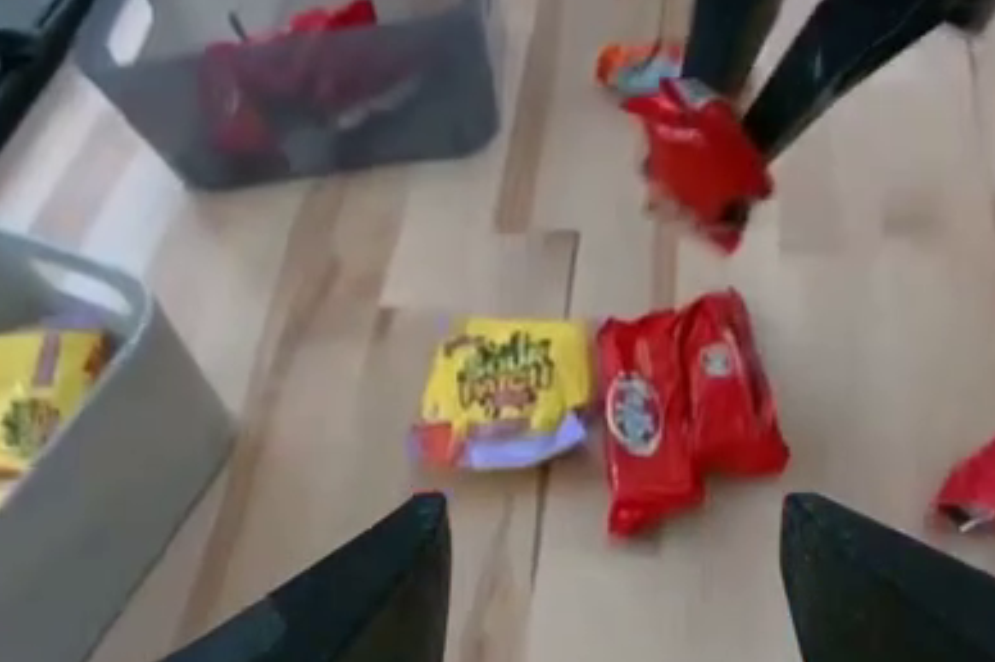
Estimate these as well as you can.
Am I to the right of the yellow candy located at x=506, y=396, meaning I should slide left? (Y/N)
Y
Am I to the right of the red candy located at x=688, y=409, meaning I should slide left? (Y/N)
N
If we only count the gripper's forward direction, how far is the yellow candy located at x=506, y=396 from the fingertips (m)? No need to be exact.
0.20 m
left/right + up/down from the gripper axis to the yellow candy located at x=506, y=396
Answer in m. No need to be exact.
left: 0.02 m; down: 0.06 m
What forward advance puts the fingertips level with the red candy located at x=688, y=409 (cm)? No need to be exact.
19 cm
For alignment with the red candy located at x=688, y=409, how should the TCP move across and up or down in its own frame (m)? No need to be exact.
right: 0.04 m; down: 0.06 m
